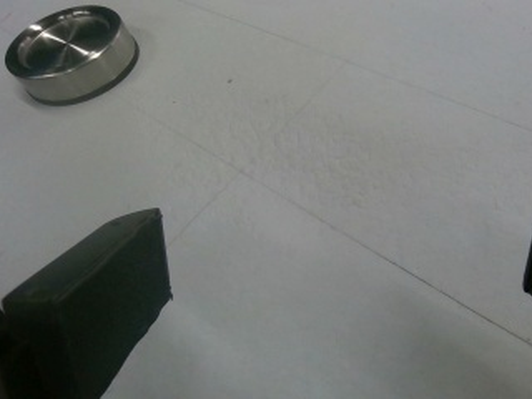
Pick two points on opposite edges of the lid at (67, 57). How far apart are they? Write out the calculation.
Real size ≈ 6.5 cm
Opposite edges: (24, 82), (124, 26)
Size in pixels = √((124 − 24)² + (82 − 26)²) = 115 px
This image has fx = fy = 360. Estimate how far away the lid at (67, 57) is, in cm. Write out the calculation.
Depth = focal length × real size / size in pixels = 360 × 6.5 / 115 = 20.3 cm
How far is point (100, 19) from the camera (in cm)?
22.8
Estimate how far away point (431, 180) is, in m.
0.163
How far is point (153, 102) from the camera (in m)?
0.210
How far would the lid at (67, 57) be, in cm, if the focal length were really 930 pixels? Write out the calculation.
Depth = focal length × real size / size in pixels = 930 × 6.5 / 115 = 52.6 cm
